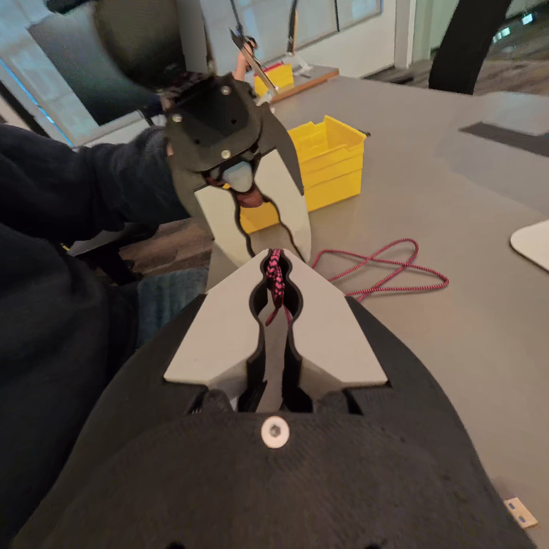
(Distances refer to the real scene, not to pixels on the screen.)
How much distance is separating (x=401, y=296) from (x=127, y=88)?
13.047 ft

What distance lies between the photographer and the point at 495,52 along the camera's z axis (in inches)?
118.26

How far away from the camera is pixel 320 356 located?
7.0 centimetres

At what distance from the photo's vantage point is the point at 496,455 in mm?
162

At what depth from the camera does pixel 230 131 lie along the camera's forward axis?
0.562ft

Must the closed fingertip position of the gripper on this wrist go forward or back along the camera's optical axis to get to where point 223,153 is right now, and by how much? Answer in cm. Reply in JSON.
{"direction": "forward", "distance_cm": 2.2}

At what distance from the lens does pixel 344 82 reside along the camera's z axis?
4.299 ft

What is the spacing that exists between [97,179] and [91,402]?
0.974 ft

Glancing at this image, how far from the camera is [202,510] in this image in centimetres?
3.9

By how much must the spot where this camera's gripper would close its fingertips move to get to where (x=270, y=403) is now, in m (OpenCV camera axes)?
(-0.004, 0.145, 0.080)

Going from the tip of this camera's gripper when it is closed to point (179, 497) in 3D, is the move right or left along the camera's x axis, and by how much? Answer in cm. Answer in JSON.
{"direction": "left", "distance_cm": 1.7}

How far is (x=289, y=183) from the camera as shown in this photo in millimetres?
181

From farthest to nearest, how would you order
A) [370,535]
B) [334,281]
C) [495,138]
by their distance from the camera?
[495,138], [334,281], [370,535]

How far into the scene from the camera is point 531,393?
0.179 metres

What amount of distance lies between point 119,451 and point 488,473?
23.3cm

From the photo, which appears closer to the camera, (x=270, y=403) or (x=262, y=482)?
(x=262, y=482)

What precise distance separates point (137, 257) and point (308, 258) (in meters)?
2.332

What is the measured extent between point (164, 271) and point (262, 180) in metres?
1.844

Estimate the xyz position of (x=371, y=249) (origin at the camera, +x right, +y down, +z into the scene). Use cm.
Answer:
(14.2, -3.7, 33.8)

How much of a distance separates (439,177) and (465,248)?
0.192 metres

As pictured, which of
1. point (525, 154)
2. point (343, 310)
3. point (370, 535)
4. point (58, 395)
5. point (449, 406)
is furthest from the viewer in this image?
point (525, 154)

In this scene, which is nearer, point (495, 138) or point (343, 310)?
point (343, 310)

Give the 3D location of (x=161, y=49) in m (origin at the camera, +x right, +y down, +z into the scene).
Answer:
(-0.047, -0.093, 0.095)

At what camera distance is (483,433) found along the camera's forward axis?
17.2cm

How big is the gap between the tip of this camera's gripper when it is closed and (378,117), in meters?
0.815

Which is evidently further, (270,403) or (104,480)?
(270,403)

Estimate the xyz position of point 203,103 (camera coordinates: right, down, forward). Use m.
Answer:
(-0.052, -0.125, 0.168)
